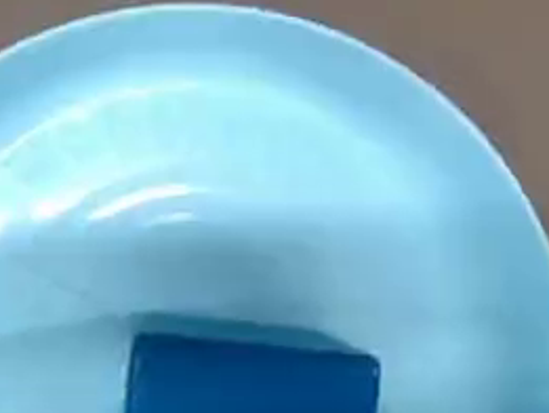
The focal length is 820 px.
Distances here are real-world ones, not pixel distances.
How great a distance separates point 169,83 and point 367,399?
9.3cm

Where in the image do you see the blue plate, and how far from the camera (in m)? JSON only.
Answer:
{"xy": [3, 220], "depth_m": 0.197}

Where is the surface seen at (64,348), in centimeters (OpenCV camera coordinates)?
(-5.2, 3.5, 19.9)

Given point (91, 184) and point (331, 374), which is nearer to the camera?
point (331, 374)

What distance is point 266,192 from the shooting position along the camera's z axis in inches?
8.27

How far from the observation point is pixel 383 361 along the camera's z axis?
0.214m

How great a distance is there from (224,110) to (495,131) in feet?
0.250

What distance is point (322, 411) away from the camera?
0.162 metres

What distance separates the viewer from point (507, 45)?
22.9 centimetres

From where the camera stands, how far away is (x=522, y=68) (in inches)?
9.03

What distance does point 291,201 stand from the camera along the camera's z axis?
211 millimetres

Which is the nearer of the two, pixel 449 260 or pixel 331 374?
pixel 331 374

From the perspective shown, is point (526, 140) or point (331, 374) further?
point (526, 140)

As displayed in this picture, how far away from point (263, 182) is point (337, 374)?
0.064 m

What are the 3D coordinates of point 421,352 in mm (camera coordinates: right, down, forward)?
(39, 39, 215)

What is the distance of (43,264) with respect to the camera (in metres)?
0.199

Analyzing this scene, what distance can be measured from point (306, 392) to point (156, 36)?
0.306ft

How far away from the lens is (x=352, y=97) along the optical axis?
210 mm
